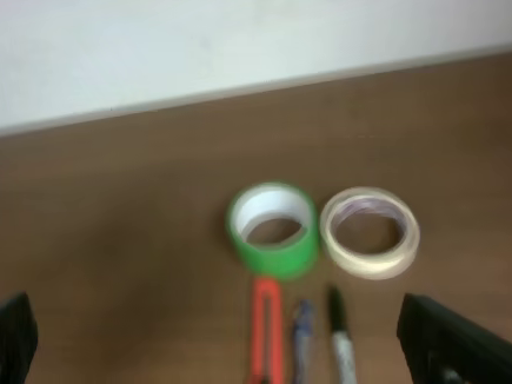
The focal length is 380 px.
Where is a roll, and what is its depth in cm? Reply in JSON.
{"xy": [363, 199], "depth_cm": 42.6}
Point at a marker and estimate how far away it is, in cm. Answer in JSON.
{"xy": [337, 317], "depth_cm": 35.2}
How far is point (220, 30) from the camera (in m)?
0.562
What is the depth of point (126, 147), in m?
0.602
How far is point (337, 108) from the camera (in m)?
0.561
